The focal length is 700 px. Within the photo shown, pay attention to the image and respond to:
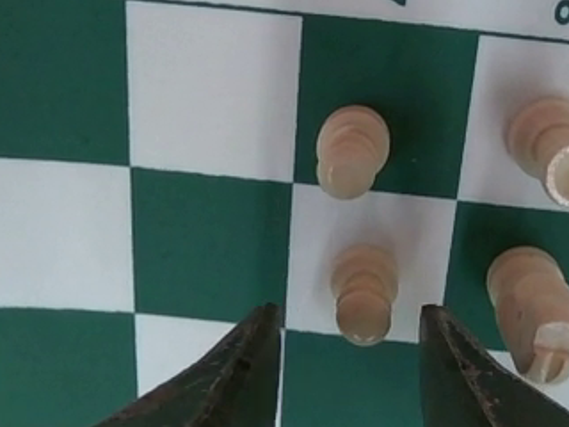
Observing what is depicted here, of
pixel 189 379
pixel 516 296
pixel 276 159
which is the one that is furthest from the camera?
pixel 276 159

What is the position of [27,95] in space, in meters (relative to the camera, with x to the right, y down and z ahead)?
(-0.056, -0.026, 0.160)

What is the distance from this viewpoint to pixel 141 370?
0.179 meters

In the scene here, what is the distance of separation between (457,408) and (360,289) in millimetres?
56

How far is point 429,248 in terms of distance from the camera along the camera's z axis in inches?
6.20

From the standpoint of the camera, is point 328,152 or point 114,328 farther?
point 114,328

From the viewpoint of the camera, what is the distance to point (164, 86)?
0.155 metres

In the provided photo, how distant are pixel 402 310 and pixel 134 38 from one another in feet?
0.280

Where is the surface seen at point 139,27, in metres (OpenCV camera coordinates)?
(-0.030, -0.039, 0.152)

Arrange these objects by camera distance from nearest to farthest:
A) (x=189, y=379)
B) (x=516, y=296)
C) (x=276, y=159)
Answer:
(x=189, y=379) → (x=516, y=296) → (x=276, y=159)

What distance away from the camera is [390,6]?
142 mm

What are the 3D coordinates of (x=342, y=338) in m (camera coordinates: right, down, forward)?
(0.014, 0.030, 0.168)

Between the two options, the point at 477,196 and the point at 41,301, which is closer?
the point at 477,196

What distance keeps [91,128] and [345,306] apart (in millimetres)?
69

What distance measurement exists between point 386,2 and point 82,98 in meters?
0.069

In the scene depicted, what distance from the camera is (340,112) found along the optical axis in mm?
146

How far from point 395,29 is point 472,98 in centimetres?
2.2

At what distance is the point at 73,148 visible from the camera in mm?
162

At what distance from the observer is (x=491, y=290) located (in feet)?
0.498

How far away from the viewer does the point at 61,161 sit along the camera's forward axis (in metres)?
0.164

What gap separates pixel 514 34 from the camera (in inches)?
5.51

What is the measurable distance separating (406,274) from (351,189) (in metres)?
0.037

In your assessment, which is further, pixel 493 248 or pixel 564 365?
pixel 493 248
